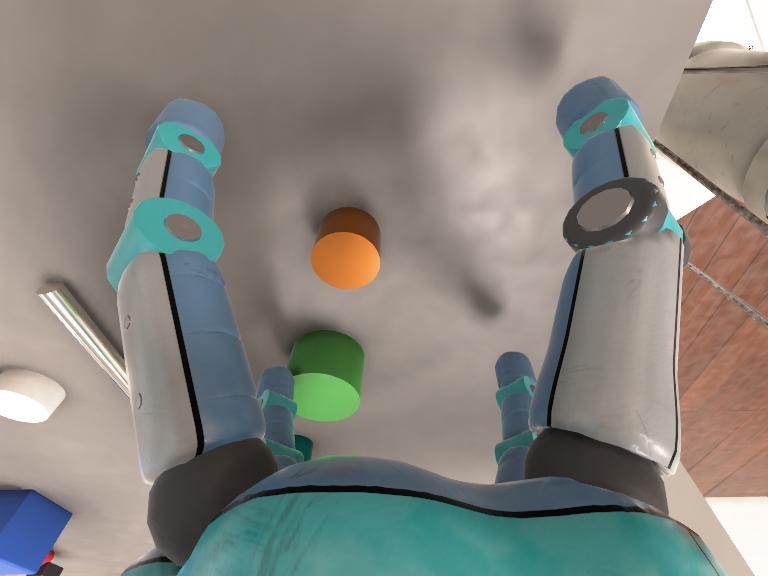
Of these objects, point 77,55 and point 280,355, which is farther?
point 280,355

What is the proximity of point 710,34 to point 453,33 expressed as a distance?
0.703m

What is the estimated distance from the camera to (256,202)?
0.137 m

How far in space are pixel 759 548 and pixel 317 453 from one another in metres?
3.098

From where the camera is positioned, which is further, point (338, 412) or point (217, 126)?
point (338, 412)

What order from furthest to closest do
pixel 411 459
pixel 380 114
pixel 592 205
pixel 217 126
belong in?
pixel 411 459 > pixel 380 114 > pixel 217 126 > pixel 592 205

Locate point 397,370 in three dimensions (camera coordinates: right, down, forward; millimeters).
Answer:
(8, 48, 202)

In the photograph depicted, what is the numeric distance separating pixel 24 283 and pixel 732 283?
1.612m

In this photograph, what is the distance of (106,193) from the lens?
0.442ft

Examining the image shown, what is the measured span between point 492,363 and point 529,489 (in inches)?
6.58

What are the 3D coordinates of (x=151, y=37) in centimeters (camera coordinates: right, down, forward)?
(-7.0, -7.5, 10.4)

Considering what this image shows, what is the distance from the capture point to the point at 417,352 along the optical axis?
192 mm

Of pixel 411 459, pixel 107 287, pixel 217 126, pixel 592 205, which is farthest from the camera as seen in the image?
pixel 411 459

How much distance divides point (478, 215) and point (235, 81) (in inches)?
3.85

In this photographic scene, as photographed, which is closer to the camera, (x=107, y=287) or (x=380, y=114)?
(x=380, y=114)

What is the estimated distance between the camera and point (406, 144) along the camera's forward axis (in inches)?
4.84

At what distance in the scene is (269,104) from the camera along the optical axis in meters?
0.115

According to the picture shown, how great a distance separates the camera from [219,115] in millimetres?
117

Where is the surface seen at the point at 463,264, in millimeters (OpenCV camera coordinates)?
(36, -11, 155)

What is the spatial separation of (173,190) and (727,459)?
2.785m

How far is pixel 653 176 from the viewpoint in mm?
61

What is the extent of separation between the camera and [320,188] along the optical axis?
0.133m

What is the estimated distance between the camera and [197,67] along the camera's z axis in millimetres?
109
